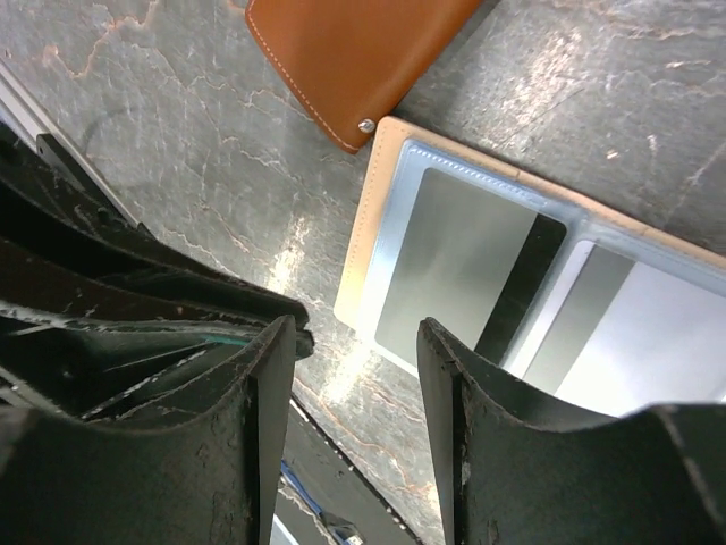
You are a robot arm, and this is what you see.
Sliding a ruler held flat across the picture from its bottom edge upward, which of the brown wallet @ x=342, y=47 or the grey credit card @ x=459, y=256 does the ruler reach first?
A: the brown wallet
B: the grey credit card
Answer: B
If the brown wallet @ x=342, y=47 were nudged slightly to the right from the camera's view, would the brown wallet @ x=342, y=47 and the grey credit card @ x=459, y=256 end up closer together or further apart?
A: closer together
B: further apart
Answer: A
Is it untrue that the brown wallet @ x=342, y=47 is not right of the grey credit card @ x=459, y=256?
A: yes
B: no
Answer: B
